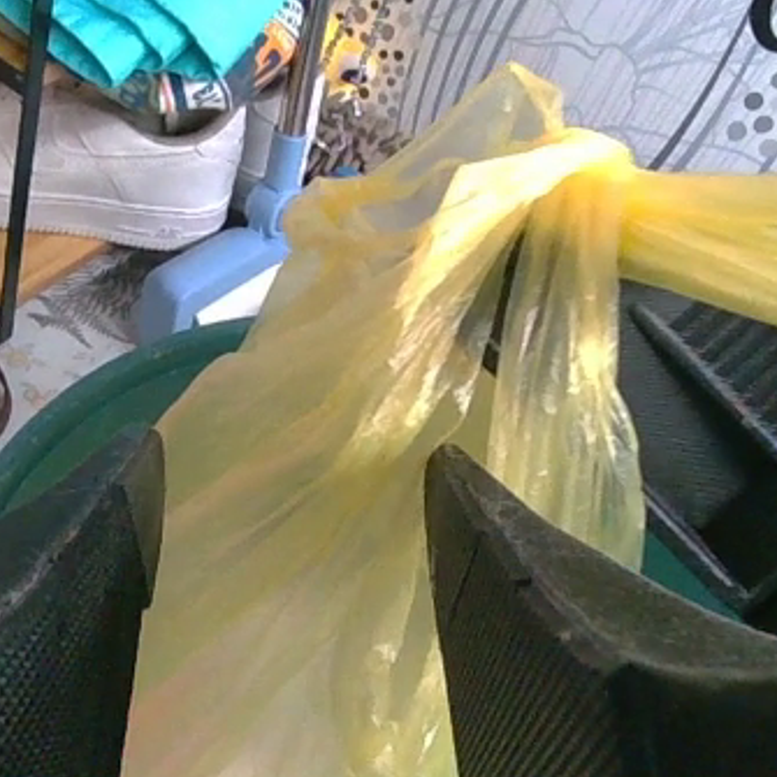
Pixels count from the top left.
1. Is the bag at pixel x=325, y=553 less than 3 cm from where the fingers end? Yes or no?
Yes.
